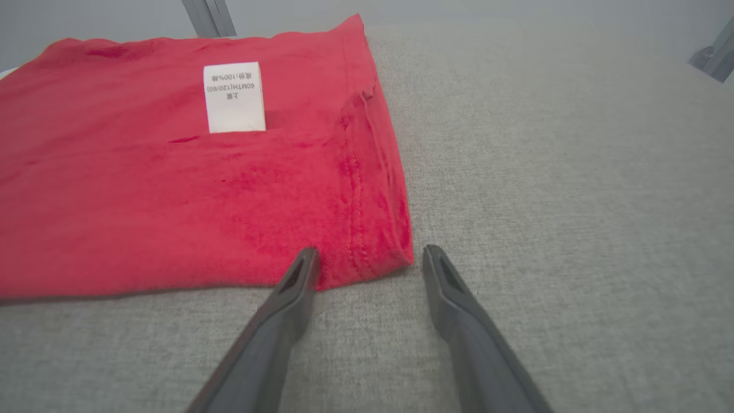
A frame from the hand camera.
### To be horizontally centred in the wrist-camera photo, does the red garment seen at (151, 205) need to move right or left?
right

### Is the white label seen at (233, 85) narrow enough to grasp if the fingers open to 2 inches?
Yep

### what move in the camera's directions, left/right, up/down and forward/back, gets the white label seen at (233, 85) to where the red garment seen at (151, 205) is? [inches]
left 1.1, down 2.3, back 0.6

